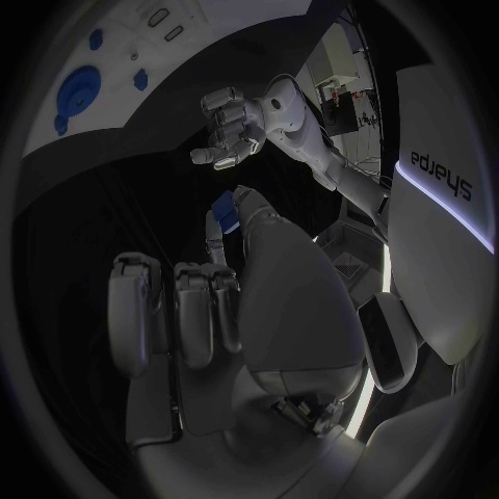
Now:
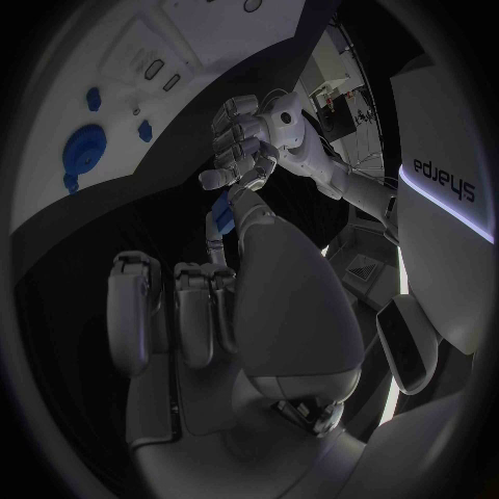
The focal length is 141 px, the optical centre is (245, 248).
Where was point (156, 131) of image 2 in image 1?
[152, 82]
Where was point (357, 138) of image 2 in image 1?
[358, 139]
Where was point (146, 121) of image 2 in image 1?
[143, 69]
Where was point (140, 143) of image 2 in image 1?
[135, 92]
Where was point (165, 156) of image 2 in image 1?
[159, 113]
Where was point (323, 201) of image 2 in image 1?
[316, 192]
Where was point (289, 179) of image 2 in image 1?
[284, 163]
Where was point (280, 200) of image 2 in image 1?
[273, 182]
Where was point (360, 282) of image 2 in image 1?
[343, 279]
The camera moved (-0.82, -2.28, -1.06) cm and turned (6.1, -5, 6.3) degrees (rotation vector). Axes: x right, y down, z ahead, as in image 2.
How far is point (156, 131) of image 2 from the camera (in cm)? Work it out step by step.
In image 1: (152, 82)
Lens distortion: too large to triangulate
Depth by eye ≈ 18.7 cm
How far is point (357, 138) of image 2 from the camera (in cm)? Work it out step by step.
In image 1: (358, 139)
Lens distortion: too large to triangulate
Depth by eye ≈ 214.6 cm
